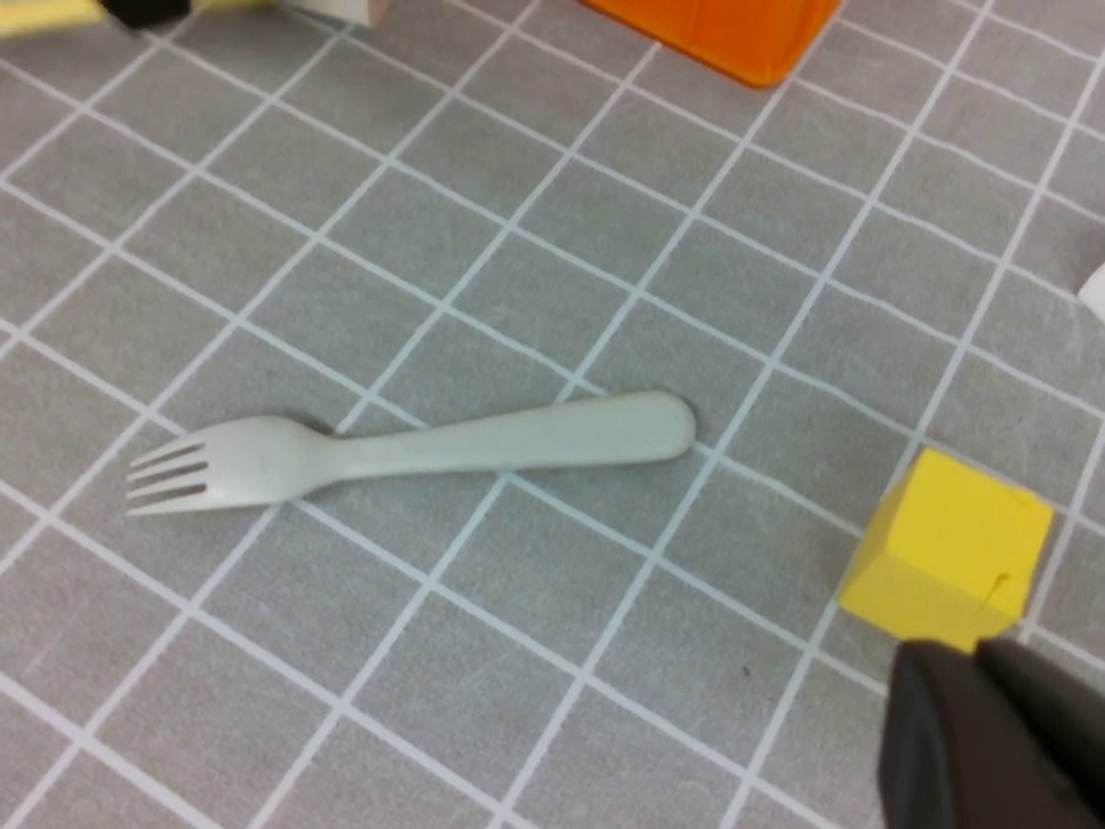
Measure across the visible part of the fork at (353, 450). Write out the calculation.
Actual size ≈ 15.5 cm
Edges: (127, 475), (690, 413)
Size in pixels = √((690 − 127)² + (475 − 413)²) = 566 px
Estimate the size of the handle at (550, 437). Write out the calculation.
Actual size ≈ 10.0 cm
Edges: (337, 461), (692, 422)
Size in pixels = √((692 − 337)² + (461 − 422)²) = 357 px
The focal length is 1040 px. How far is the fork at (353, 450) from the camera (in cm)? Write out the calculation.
Depth = focal length × actual size / size in pixels = 1040 × 15.5 / 566 = 28.5 cm
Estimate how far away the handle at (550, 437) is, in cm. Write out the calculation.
Depth = focal length × actual size / size in pixels = 1040 × 10.0 / 357 = 29.1 cm
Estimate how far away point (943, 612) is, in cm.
26.1
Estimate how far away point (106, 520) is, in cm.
27.8
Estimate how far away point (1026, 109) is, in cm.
38.2
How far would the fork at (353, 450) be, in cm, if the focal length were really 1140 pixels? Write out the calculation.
Depth = focal length × actual size / size in pixels = 1140 × 15.5 / 566 = 31.2 cm
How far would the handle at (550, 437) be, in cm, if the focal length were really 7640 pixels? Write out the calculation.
Depth = focal length × actual size / size in pixels = 7640 × 10.0 / 357 = 214.0 cm
